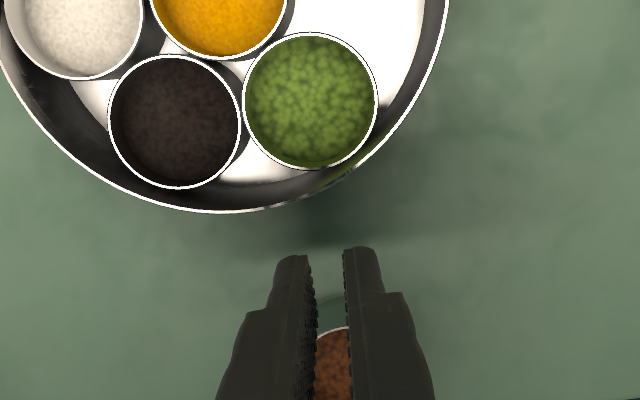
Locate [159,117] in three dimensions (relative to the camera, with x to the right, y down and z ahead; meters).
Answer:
(-0.071, -0.037, 0.254)

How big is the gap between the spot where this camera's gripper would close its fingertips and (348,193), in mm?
91

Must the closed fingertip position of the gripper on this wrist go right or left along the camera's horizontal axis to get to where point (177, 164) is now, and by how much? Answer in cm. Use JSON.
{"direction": "left", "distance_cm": 6.8}

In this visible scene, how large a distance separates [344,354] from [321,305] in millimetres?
29

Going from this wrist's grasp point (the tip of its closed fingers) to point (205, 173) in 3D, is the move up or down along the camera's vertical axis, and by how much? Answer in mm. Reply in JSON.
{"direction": "up", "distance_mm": 42}

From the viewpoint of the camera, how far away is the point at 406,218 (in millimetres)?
293

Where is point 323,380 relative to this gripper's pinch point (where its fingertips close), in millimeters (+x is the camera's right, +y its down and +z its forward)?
(-2, 61, 81)

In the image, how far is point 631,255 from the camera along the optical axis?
295mm

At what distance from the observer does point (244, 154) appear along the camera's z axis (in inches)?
11.15

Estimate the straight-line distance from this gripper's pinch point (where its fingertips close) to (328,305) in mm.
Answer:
91

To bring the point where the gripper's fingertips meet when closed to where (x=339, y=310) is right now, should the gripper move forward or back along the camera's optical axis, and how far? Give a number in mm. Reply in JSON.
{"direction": "forward", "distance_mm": 77}

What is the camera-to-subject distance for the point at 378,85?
27.4 cm

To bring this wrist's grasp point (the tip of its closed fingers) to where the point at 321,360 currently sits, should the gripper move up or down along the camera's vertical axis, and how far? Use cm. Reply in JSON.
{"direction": "down", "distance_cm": 5.0}

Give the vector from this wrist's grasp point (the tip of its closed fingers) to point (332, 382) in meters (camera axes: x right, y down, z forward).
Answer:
(0.003, 0.062, 0.080)

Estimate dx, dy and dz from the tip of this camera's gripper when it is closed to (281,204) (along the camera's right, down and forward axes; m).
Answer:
(-0.020, -0.028, 0.033)

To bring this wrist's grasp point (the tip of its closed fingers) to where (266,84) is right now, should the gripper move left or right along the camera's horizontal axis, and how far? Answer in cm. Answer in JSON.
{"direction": "left", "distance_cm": 2.7}

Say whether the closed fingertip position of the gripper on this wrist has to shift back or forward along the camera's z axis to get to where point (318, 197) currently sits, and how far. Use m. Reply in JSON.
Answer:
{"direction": "forward", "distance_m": 0.085}

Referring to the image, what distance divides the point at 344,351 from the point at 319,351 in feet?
0.04

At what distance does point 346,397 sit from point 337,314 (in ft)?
0.15

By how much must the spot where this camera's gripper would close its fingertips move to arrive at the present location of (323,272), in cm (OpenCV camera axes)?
(-0.2, 0.8, 9.4)
